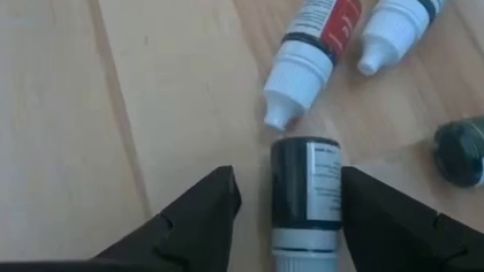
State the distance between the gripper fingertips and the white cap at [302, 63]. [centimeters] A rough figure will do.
Around 3cm, I'd say.
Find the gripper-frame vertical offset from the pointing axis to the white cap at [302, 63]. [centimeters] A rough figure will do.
Go 3cm up.
